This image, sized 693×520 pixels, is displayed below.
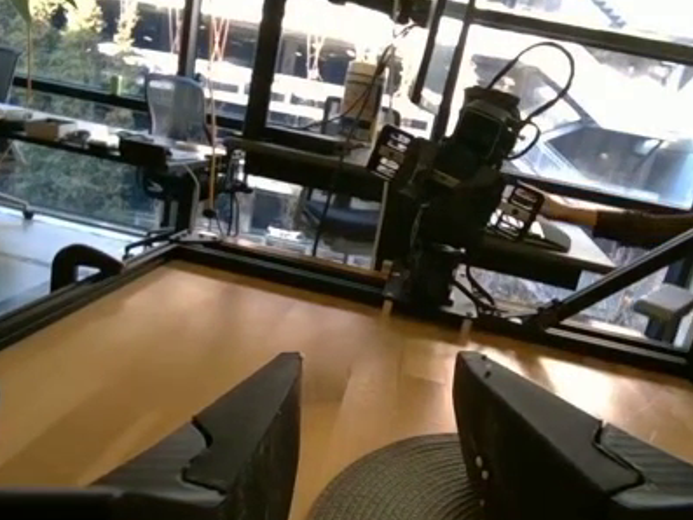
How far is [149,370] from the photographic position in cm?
49.0

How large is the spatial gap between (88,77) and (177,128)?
0.771 metres

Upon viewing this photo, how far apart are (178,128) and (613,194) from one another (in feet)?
7.775

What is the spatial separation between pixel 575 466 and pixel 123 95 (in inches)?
140.98

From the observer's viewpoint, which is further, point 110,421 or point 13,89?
point 13,89

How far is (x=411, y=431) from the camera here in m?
0.479

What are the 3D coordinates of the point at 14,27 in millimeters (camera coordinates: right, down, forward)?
(-1821, -1278, 3070)

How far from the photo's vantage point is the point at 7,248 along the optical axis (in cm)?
285.2

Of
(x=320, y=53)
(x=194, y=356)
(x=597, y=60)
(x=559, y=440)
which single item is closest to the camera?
(x=559, y=440)

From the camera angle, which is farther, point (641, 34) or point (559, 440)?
point (641, 34)

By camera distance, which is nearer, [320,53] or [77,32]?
[320,53]

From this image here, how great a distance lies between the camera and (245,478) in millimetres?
59

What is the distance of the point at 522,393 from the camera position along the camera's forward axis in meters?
0.084

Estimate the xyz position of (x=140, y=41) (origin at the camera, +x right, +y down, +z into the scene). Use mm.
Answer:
(-1157, -1228, 3169)

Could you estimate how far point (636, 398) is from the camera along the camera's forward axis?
2.126 feet

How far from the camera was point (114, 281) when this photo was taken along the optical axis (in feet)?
2.142

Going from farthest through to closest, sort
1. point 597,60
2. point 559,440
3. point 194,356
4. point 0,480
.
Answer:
1. point 597,60
2. point 194,356
3. point 0,480
4. point 559,440

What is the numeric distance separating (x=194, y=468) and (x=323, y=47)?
9.252ft

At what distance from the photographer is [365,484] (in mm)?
393

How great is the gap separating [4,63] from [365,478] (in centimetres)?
341.0

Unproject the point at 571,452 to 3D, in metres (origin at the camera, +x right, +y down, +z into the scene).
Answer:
(0.027, 0.023, 0.067)

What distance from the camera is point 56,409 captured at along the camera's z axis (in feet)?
1.328

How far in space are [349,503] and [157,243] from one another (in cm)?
54.2
